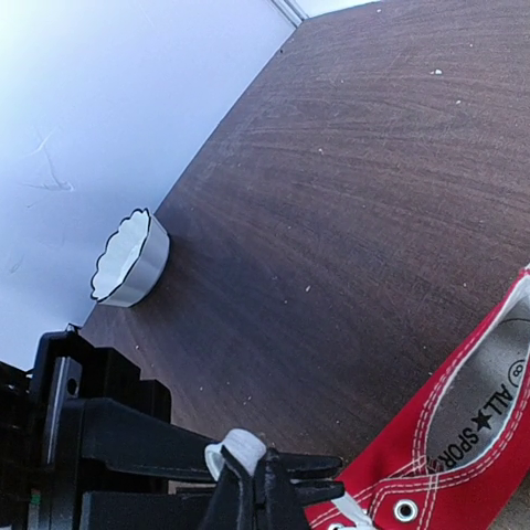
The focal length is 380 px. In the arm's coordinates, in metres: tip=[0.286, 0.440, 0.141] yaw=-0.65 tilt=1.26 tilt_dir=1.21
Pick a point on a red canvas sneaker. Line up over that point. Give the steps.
Red canvas sneaker: at (459, 447)
Where the gripper would land: (254, 463)
Offset right in the picture ≈ 0.033 m
Offset up in the picture ≈ 0.008 m
Picture right, in the arm's axes = (cos(yaw), sin(yaw)) = (cos(-0.65), sin(-0.65)) = (0.796, -0.605)
Picture up, in the arm's axes = (-sin(yaw), cos(yaw)) = (0.605, 0.796)
Move = offset right × picture right + offset up × picture up = 0.033 × (0.796, -0.605) + 0.008 × (0.605, 0.796) = (0.031, -0.014) m
New position = tip + move = (0.286, 0.440) + (0.031, -0.014) = (0.317, 0.426) m
Length of the move = √(0.031² + (-0.014)²) = 0.034 m
Lined up already (within 0.02 m)? 0.034 ≥ 0.02, so no
